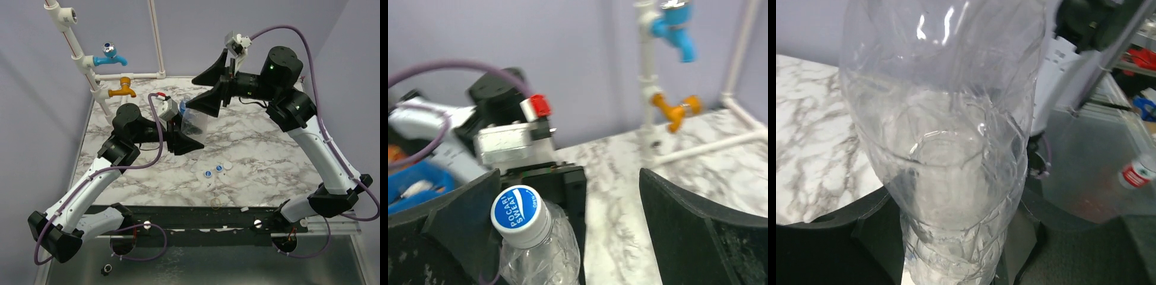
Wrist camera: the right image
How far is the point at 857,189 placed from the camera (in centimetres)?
50.4

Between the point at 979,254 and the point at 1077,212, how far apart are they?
0.58m

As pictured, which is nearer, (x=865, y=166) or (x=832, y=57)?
(x=865, y=166)

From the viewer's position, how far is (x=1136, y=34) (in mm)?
628

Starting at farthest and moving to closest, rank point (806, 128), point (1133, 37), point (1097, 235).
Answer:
1. point (1133, 37)
2. point (806, 128)
3. point (1097, 235)

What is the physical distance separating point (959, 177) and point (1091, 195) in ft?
2.15

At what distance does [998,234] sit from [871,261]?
43 mm

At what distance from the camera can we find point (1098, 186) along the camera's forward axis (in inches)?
25.32

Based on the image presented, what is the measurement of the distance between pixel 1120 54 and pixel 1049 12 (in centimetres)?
29.7

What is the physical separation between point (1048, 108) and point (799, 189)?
1.732ft

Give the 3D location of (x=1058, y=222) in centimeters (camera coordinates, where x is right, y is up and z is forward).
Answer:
(2.7, -2.4, 6.9)

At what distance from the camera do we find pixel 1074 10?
1.147 feet

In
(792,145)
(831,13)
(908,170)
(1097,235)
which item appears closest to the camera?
(1097,235)

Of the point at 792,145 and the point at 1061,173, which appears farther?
the point at 1061,173

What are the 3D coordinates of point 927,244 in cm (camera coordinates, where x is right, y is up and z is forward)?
(-1.3, -3.3, 7.7)

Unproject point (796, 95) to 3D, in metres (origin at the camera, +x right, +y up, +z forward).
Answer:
(-0.463, 0.128, 0.642)

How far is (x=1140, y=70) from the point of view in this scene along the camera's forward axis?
1.24m

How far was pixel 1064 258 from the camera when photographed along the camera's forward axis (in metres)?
0.05

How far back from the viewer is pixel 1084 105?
83.2 centimetres

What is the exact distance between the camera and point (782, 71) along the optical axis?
694 mm

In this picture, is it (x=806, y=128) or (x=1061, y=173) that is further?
(x=1061, y=173)

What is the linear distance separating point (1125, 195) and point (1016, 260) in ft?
2.29

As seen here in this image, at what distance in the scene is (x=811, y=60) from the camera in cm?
79.7
